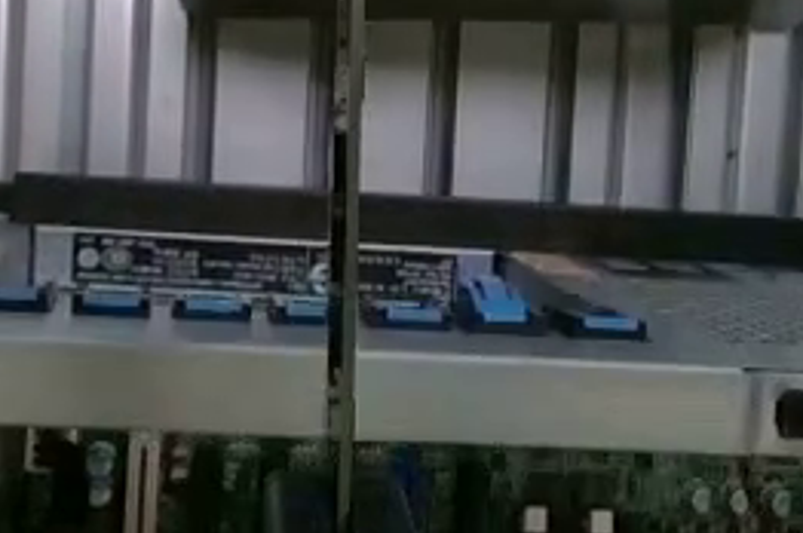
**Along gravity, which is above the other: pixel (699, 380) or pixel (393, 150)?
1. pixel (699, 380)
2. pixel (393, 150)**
1

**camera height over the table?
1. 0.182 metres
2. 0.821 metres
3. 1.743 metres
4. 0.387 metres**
4

